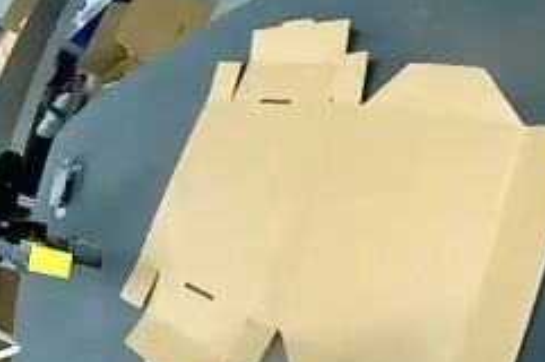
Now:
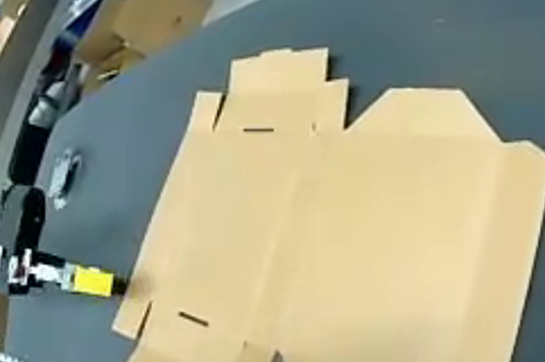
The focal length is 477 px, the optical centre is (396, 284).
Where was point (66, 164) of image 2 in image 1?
[65, 173]
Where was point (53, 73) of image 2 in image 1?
[58, 85]
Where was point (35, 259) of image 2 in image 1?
moved
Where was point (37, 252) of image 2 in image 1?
moved
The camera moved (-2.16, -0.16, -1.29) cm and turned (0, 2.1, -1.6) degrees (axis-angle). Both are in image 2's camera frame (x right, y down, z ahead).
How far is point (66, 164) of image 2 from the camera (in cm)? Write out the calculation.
In image 1: (65, 173)
Lens distortion: too large to triangulate
Estimated depth ≈ 60.3 cm
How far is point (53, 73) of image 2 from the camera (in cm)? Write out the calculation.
In image 1: (58, 85)
Lens distortion: too large to triangulate
Estimated depth ≈ 218.0 cm
